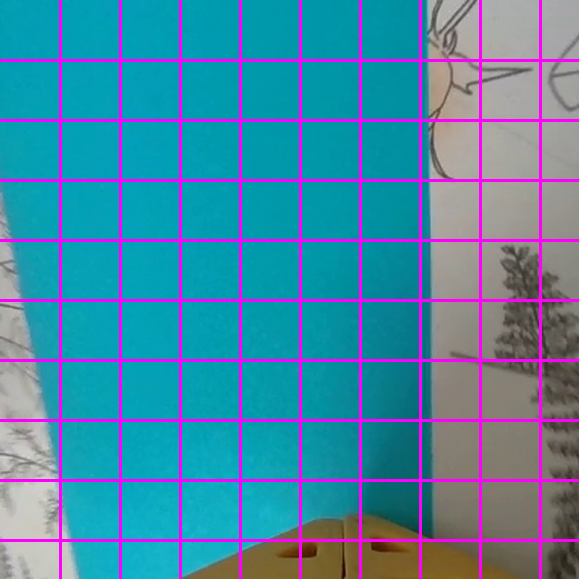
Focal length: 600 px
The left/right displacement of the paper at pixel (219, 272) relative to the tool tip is two centimetres to the left.
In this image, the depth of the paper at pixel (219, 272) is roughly ten centimetres.
